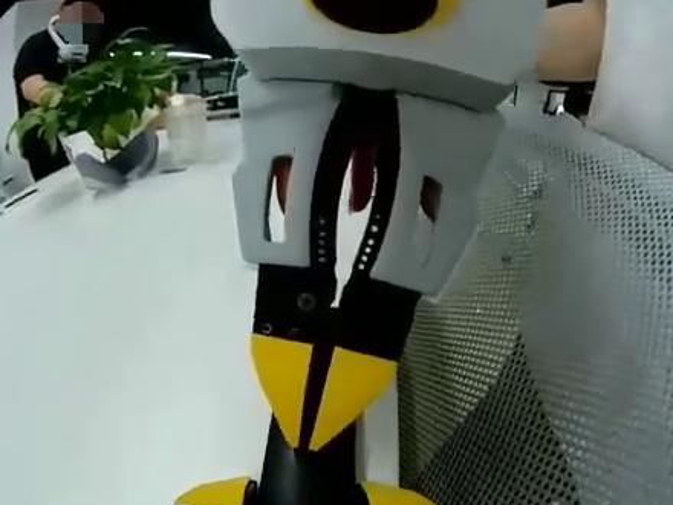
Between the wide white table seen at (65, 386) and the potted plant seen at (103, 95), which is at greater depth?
The potted plant

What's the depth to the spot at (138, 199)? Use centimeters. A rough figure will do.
41 cm

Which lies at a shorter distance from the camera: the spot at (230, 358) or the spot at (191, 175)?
The spot at (230, 358)

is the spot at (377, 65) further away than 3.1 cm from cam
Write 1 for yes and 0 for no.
1

